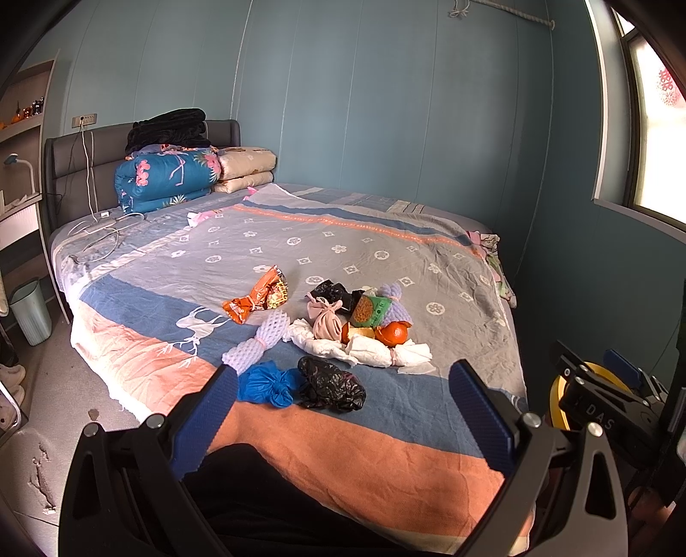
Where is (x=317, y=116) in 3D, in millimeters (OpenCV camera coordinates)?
(-209, -1386, 1758)

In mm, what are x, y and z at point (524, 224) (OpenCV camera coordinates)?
(1251, -461, 1473)

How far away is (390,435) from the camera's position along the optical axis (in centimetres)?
28.8

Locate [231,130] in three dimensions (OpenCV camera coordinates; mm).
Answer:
(-1082, -1559, 2043)

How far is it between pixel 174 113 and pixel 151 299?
4.739 ft

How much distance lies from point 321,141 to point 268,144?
0.555 metres

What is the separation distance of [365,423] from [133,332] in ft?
1.437

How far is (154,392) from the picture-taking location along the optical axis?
0.937 ft

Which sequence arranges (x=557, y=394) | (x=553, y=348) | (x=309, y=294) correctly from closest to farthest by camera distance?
(x=553, y=348), (x=557, y=394), (x=309, y=294)

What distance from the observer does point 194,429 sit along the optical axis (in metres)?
0.069

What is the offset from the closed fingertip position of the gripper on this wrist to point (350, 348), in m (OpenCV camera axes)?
(0.010, 0.052, 0.265)

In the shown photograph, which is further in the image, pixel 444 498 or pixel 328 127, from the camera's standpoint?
pixel 328 127

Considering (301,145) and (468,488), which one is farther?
(301,145)

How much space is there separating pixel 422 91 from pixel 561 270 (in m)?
1.434

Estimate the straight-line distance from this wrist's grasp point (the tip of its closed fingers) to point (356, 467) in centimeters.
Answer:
19.7

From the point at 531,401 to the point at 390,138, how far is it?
1808 mm

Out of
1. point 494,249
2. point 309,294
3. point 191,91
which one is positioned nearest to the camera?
point 309,294

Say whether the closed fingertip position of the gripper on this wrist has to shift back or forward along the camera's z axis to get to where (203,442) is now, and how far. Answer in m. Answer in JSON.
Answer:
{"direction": "back", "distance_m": 0.057}

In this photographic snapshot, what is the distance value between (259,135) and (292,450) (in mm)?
2504

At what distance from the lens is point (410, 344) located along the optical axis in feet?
1.476

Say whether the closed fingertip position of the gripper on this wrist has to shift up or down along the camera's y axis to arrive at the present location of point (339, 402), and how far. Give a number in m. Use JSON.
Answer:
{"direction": "down", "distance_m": 0.099}

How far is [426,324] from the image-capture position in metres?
0.521

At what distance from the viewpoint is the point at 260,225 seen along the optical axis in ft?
2.983

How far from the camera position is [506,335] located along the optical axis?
484mm

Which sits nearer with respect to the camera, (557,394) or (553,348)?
(553,348)

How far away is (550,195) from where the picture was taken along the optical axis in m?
1.141

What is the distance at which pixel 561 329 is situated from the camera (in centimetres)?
79.9
